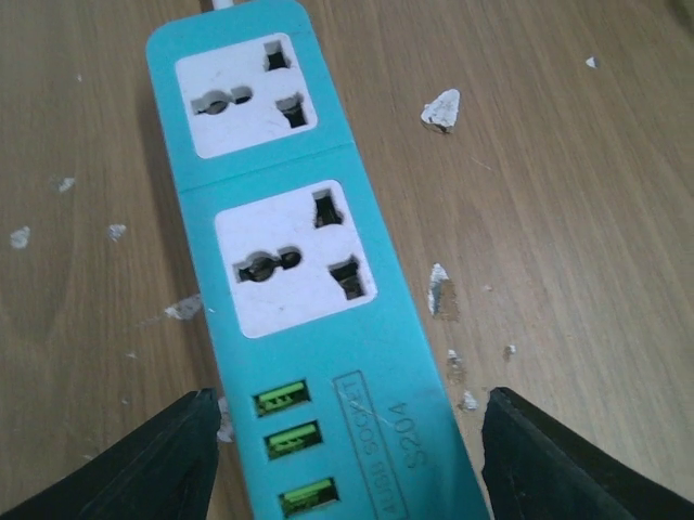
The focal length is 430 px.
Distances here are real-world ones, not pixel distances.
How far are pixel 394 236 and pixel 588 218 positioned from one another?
2.57 inches

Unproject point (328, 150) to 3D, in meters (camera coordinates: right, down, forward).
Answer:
(-0.005, -0.030, 0.113)

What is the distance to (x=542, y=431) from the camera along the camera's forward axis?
7.6 centimetres

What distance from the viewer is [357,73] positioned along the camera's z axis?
156 millimetres

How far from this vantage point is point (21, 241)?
0.455ft

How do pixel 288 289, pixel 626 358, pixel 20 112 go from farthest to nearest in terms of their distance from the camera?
pixel 20 112, pixel 626 358, pixel 288 289

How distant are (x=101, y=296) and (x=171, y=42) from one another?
0.080m

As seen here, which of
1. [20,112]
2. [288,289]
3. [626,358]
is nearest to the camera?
[288,289]

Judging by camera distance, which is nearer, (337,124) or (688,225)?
(337,124)

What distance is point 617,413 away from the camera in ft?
0.408

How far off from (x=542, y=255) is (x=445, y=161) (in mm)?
45

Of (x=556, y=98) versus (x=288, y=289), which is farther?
(x=556, y=98)

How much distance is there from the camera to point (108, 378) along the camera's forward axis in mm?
127

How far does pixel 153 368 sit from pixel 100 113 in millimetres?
94

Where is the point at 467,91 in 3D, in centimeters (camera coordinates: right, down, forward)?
(4.4, -6.3, 15.3)

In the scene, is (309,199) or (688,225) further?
(688,225)

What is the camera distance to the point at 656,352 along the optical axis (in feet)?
0.424

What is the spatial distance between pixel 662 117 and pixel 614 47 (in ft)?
0.107

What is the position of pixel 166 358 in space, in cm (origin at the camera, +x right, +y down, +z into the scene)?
(-5.4, 2.8, 12.9)

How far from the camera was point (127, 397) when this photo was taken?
4.96 inches

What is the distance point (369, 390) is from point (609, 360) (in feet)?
0.268

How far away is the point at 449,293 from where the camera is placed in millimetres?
134

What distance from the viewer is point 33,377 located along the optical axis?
0.418 ft
